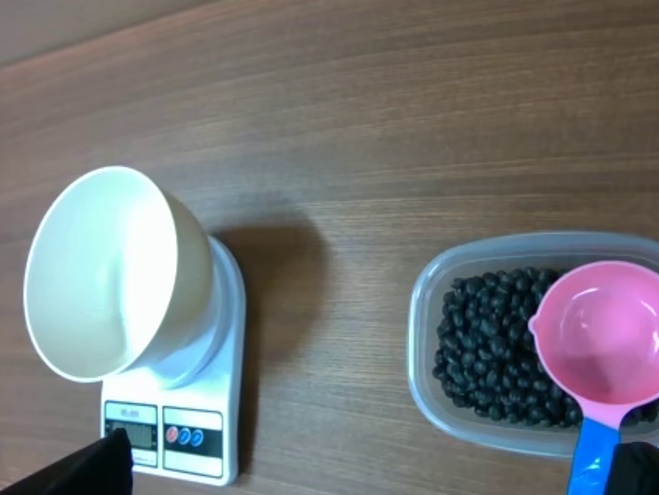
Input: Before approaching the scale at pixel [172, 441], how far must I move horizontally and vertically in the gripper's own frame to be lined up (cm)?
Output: Left 17.9 cm, then down 23.6 cm
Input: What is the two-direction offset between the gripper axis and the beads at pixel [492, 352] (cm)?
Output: Right 6.7 cm, then down 9.3 cm
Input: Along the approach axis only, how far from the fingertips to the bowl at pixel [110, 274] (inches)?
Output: 13.3 in
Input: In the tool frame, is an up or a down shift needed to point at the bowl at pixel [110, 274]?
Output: Down
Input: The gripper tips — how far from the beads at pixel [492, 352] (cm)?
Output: 21.8 cm
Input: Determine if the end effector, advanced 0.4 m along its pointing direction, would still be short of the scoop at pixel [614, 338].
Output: No
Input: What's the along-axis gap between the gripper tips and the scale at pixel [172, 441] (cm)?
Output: 26.6 cm
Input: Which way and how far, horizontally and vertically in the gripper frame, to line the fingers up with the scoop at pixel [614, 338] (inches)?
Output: Right 5.1 in, then down 2.9 in
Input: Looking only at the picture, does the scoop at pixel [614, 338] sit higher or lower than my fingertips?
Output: Higher
